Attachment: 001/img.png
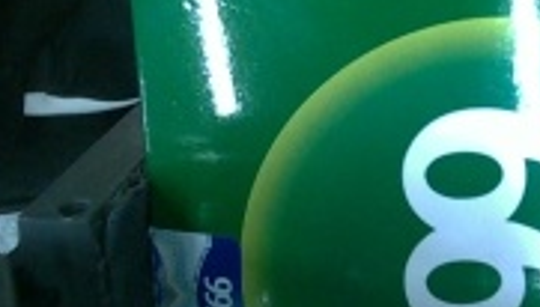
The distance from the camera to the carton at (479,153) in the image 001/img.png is 7 cm.
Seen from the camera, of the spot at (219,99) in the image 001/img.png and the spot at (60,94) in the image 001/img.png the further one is the spot at (60,94) in the image 001/img.png.
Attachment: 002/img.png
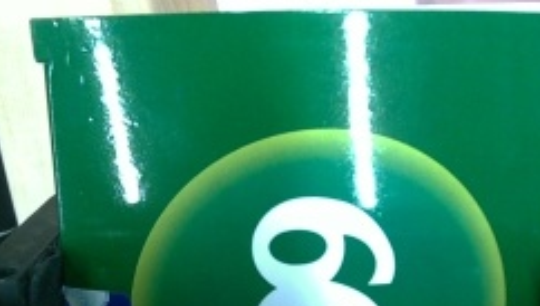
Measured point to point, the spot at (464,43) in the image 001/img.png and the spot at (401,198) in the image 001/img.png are 2 cm apart.
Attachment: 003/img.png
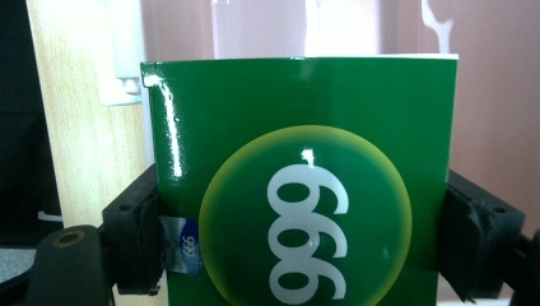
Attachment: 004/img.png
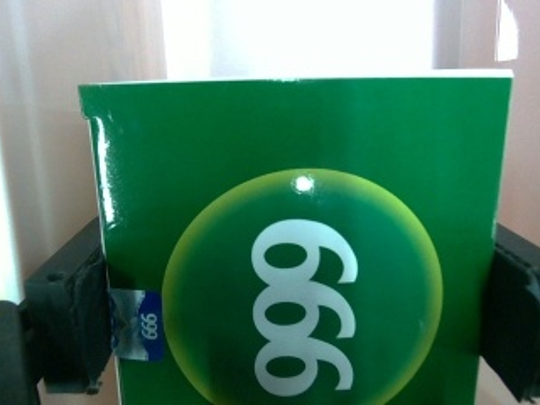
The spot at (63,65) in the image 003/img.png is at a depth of 22 cm.
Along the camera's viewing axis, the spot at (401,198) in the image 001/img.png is 7 cm out.
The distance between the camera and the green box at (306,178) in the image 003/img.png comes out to 7 cm.
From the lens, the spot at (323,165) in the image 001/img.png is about 7 cm away.
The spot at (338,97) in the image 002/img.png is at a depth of 7 cm.
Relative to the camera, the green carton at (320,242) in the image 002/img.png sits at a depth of 7 cm.
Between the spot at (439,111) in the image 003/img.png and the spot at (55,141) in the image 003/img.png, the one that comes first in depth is the spot at (439,111) in the image 003/img.png.
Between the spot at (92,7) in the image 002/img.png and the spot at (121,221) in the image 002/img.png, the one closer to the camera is the spot at (121,221) in the image 002/img.png.
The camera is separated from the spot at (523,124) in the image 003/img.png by 23 cm.
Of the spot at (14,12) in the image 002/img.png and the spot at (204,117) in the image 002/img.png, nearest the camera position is the spot at (204,117) in the image 002/img.png.
